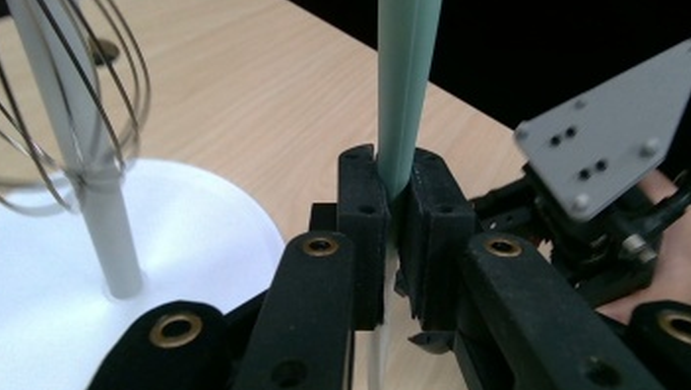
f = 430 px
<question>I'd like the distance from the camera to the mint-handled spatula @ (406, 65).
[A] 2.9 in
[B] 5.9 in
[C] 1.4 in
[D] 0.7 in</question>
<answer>[A] 2.9 in</answer>
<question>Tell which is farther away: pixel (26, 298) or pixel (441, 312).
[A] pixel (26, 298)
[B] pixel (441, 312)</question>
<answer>[A] pixel (26, 298)</answer>
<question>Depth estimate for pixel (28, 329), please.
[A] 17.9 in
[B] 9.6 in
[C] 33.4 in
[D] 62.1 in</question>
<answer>[B] 9.6 in</answer>
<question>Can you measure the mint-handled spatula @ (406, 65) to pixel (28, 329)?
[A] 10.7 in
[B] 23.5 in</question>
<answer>[A] 10.7 in</answer>
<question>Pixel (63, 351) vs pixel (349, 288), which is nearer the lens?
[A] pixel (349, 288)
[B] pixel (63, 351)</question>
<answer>[A] pixel (349, 288)</answer>
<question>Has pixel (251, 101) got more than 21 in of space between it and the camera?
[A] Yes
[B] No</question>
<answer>[B] No</answer>
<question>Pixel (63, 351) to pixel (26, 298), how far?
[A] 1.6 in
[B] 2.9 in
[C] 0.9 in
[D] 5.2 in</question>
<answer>[A] 1.6 in</answer>
